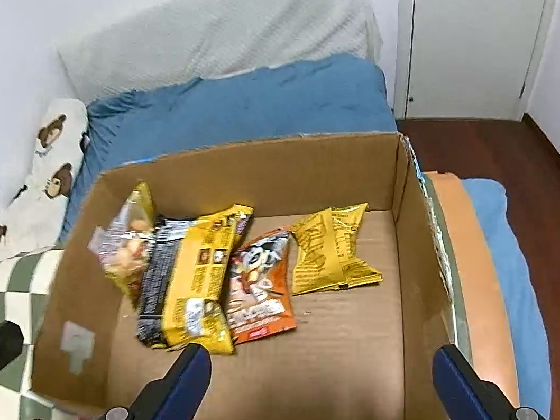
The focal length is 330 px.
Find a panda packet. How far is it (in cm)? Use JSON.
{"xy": [259, 310], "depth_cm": 28.5}
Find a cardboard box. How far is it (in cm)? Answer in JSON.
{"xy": [344, 382], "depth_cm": 27.0}
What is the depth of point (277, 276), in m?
0.302
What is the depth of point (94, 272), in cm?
29.4
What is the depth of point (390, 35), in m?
1.286
